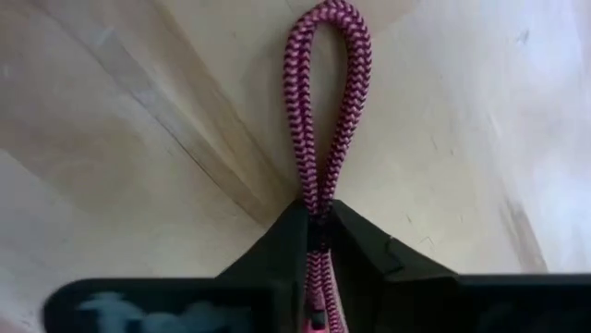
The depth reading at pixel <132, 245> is 9 cm.
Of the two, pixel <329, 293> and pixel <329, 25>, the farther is pixel <329, 293>.
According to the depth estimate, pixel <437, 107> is 10 cm from the camera.
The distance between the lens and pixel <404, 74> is 10 cm.
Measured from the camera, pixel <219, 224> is 10 cm away.
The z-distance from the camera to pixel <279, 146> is 10 cm.
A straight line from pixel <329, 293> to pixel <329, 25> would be 9 cm long.
